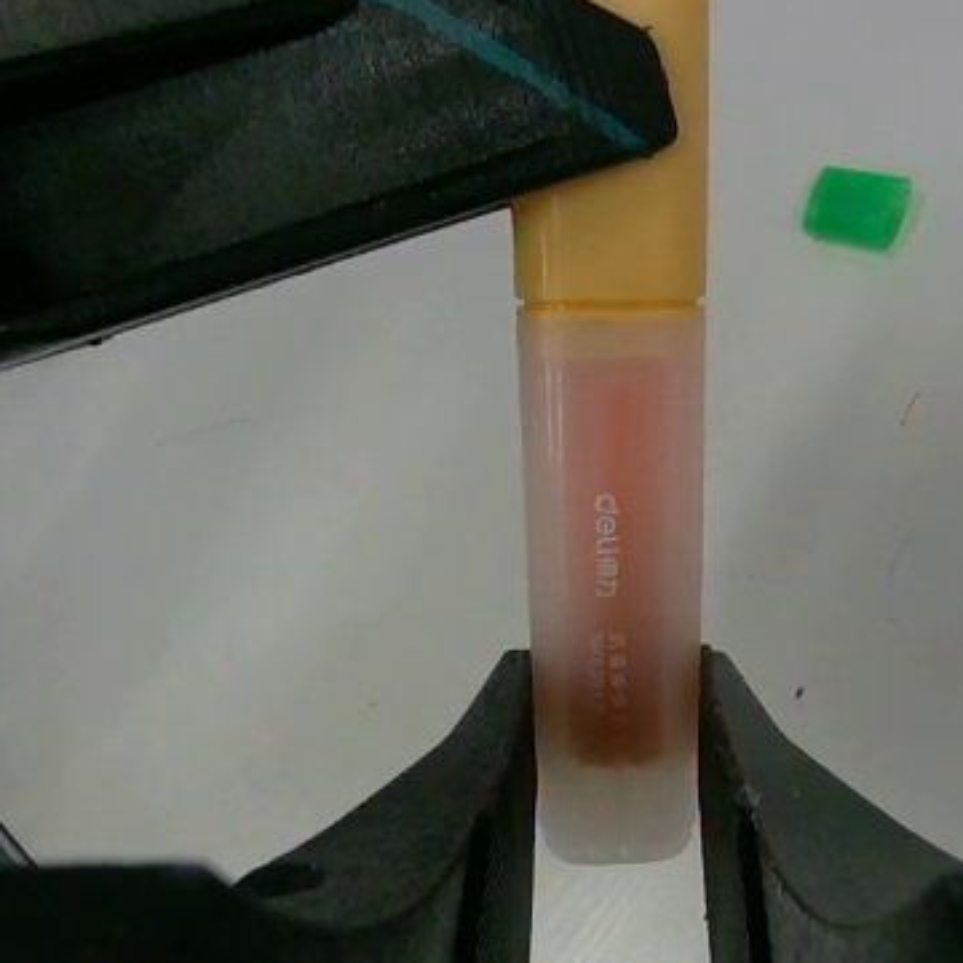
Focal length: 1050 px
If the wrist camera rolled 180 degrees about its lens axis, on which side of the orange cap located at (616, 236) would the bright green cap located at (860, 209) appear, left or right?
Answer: left
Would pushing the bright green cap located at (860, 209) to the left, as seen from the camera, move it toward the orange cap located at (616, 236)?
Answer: yes
